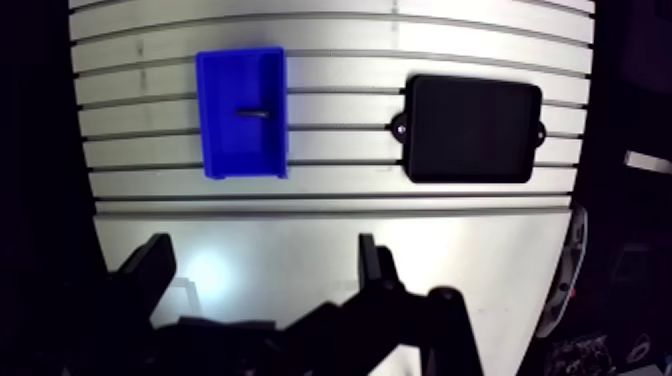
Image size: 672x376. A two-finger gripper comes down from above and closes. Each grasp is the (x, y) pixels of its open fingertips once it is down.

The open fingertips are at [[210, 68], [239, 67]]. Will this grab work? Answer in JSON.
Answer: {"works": false, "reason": "too_narrow"}

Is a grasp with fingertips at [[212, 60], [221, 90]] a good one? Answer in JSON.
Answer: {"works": false, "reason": "finger_hits_object"}

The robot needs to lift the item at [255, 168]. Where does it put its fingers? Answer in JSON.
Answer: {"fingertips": [[192, 119], [227, 114]]}

